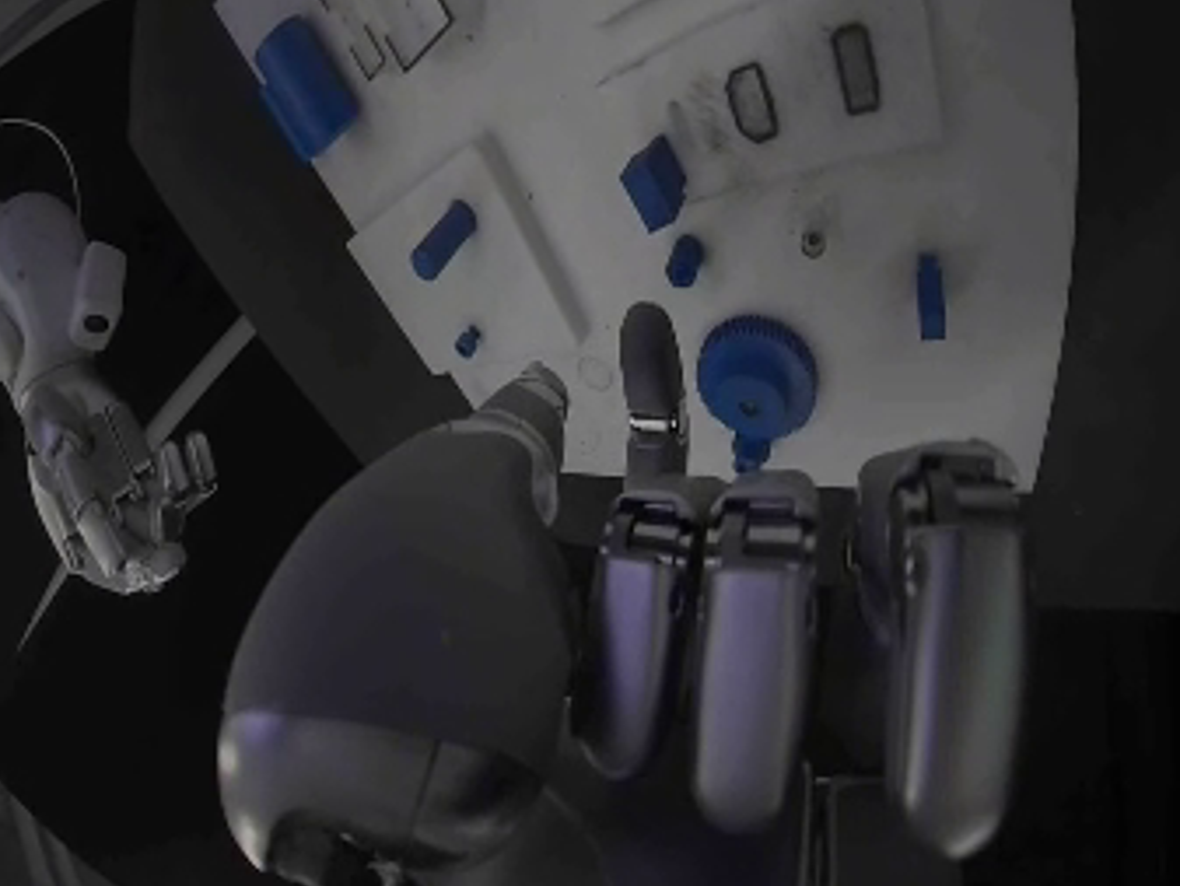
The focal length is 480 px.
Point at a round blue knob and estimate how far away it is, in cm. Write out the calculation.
Pixel: (751, 376)
Edge pixels: (707, 412), (814, 358)
Apparent span = sqrt((814 - 707)**2 + (412 - 358)**2) = 120 px
True span ~ 5.7 cm
Distance = focal length * true span / apparent span = 480 * 5.7 / 120 = 22.8 cm
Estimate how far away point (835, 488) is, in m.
0.26
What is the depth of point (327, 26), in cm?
20.0
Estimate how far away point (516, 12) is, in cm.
16.6
